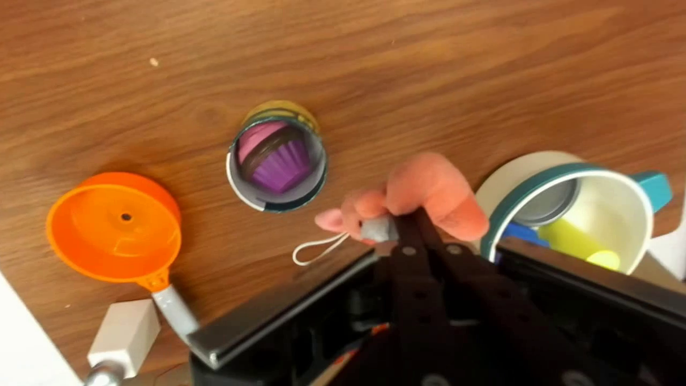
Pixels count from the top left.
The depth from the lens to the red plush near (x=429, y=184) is 16 centimeters.
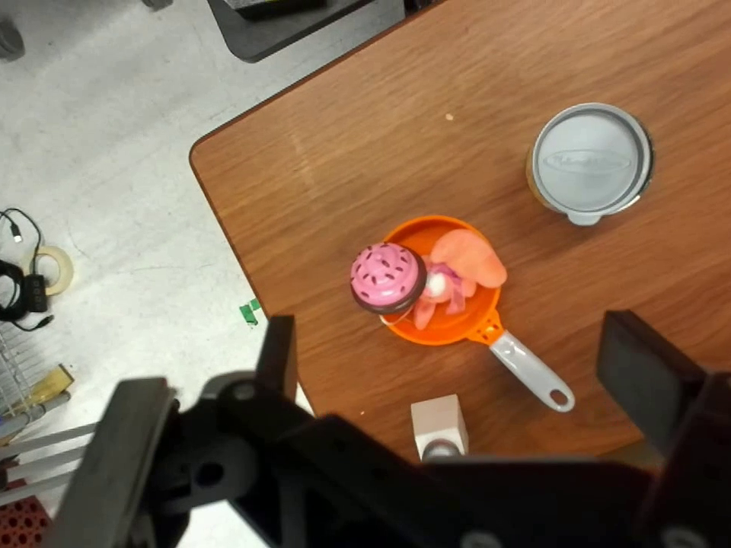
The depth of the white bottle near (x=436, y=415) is 39 centimeters.
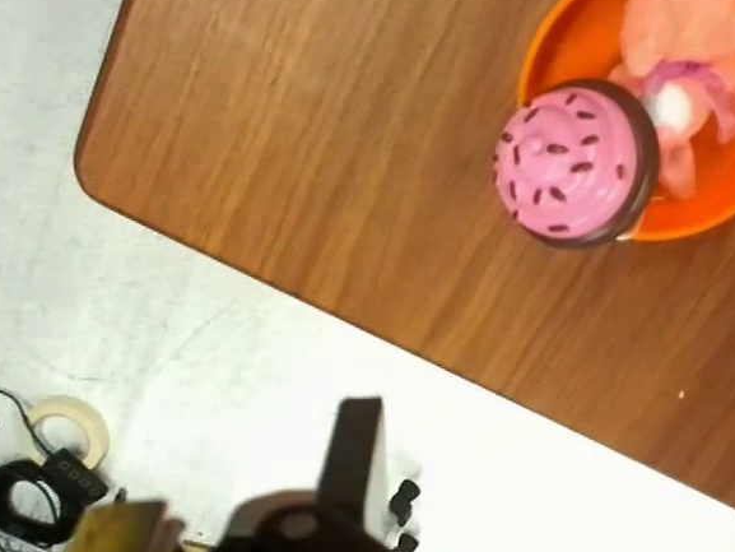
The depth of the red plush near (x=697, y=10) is 26 centimeters.
